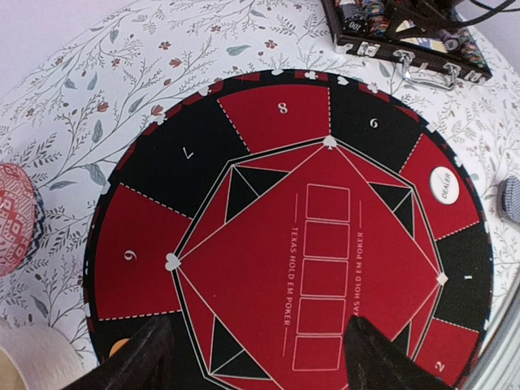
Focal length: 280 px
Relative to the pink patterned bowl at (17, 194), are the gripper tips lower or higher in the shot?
lower
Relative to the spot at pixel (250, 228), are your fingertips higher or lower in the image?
lower
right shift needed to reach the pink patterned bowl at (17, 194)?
nope
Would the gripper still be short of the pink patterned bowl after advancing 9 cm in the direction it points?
yep
